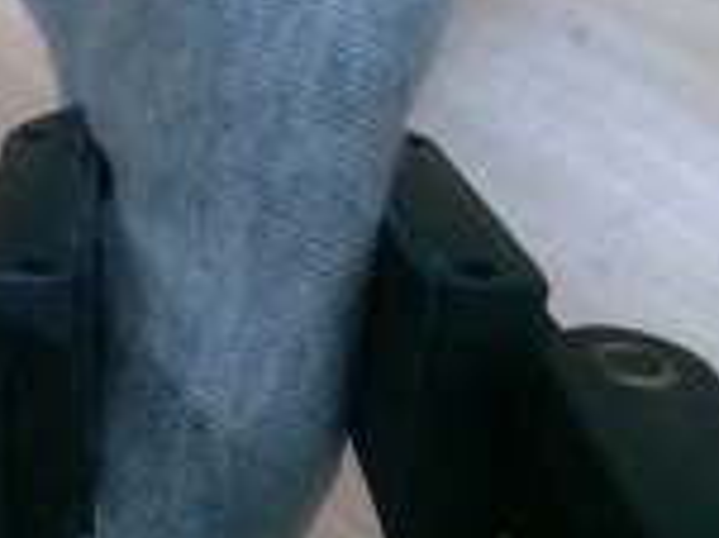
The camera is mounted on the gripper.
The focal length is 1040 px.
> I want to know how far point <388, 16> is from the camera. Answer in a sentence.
I'd estimate 79 mm.
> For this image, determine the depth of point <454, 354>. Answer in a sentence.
Point <454, 354> sits about 80 mm away.
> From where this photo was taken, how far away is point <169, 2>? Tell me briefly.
Depth: 77 mm.
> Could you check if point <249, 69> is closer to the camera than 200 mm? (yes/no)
Yes.
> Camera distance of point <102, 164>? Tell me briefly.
Approximately 92 mm.
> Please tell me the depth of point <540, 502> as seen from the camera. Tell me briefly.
About 77 mm from the camera.
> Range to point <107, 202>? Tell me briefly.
Roughly 87 mm.
